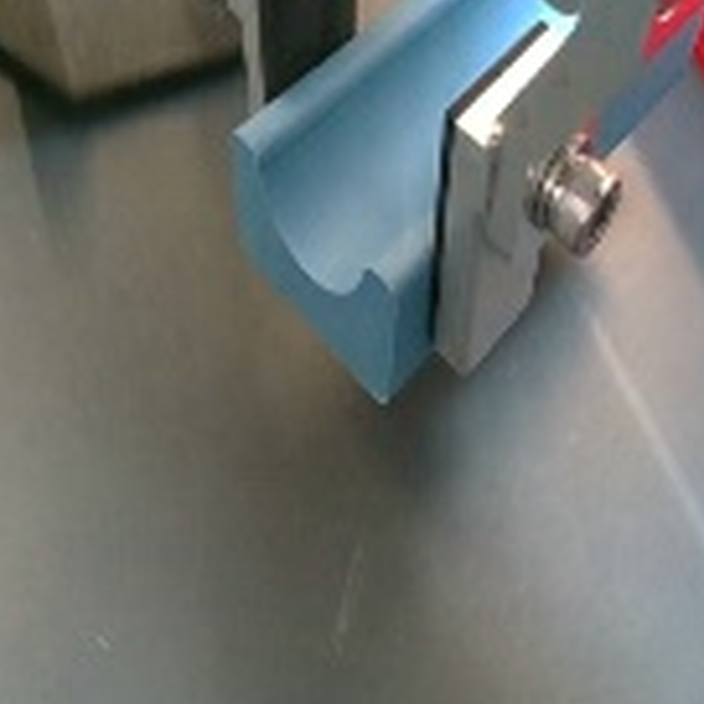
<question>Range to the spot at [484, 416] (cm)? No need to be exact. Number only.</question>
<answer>17</answer>
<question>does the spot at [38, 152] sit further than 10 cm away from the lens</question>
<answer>yes</answer>
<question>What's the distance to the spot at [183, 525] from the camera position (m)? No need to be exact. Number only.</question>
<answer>0.16</answer>
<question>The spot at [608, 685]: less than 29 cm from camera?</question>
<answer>yes</answer>
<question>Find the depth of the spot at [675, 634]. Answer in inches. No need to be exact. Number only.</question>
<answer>6</answer>
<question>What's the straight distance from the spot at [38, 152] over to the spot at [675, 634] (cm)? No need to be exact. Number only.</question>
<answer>17</answer>
